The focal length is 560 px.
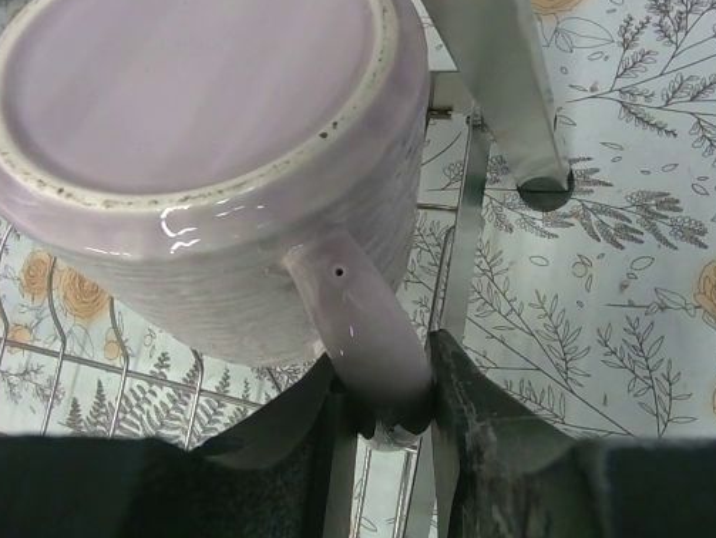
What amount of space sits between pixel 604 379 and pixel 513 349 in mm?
37

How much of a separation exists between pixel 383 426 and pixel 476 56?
0.293 ft

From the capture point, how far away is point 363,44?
0.115 meters

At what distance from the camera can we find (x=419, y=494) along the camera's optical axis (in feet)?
0.745

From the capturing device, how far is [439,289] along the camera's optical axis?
24.1 centimetres

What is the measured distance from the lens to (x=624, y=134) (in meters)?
0.222

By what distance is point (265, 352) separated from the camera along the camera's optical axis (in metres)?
0.154

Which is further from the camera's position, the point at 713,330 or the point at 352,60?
the point at 713,330

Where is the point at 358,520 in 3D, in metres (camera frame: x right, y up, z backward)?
(0.000, -0.106, -0.235)

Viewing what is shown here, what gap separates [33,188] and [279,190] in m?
0.046

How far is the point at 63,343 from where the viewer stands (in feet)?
1.055

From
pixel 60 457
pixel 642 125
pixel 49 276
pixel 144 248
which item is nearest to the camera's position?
pixel 60 457

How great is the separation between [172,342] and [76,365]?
6.6 cm

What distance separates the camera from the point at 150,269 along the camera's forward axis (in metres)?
0.105

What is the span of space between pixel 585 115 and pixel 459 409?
0.598 feet

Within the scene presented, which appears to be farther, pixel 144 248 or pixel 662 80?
pixel 662 80

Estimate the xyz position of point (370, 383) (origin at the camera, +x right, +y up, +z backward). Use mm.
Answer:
(3, -22, -108)

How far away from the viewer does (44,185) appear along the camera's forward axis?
106mm

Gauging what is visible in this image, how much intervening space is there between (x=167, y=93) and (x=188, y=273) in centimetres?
4.0

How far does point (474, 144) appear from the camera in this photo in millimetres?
243

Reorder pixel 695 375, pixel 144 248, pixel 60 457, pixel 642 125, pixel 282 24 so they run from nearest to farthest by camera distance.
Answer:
pixel 60 457, pixel 144 248, pixel 282 24, pixel 695 375, pixel 642 125

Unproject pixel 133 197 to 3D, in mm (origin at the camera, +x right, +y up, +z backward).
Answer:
(-40, 13, -103)

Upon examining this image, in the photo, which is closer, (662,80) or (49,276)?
(662,80)
